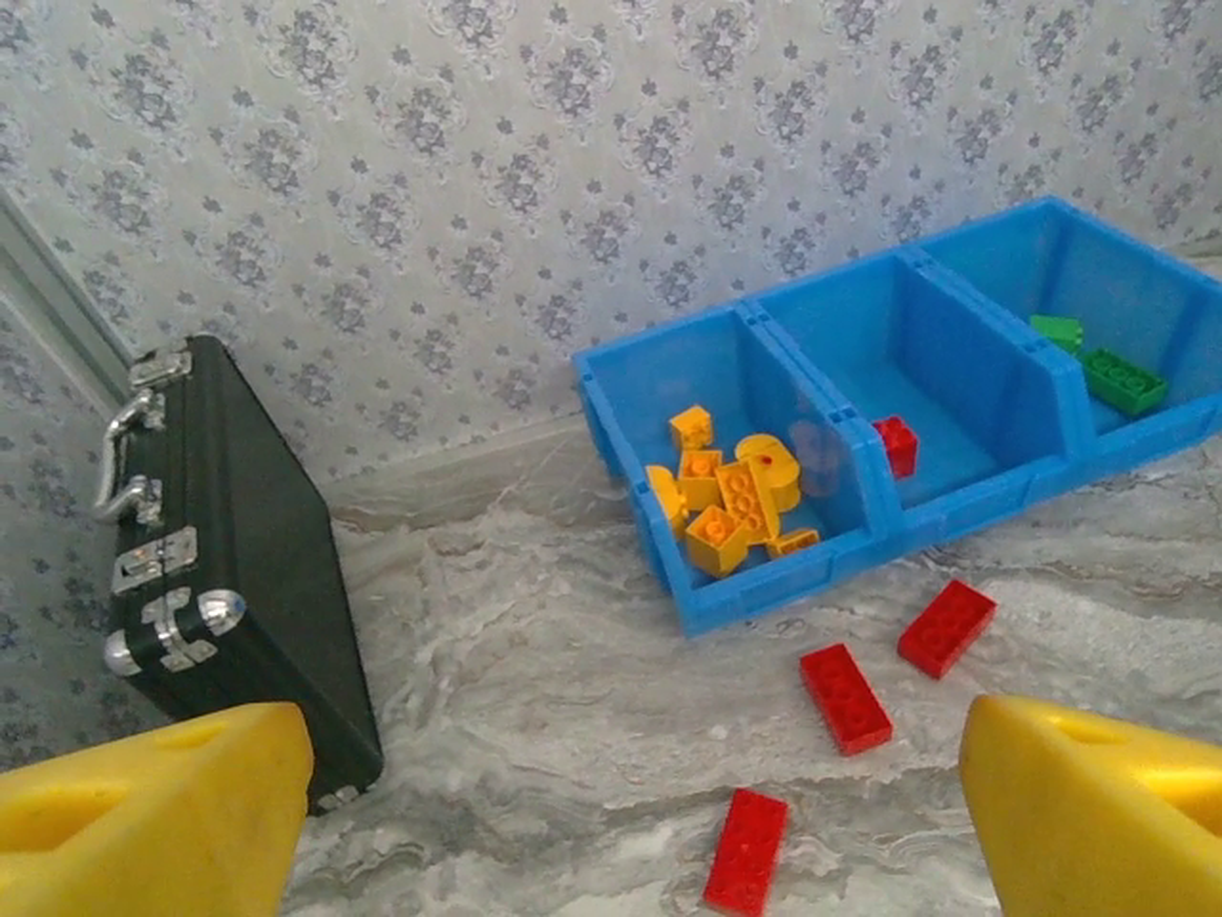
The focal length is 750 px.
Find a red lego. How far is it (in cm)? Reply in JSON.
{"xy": [860, 725], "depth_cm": 45.1}
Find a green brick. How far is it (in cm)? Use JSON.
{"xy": [1117, 383], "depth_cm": 61.0}
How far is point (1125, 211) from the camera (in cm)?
75.2
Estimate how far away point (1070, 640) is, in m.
0.487
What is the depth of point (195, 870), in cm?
7.1
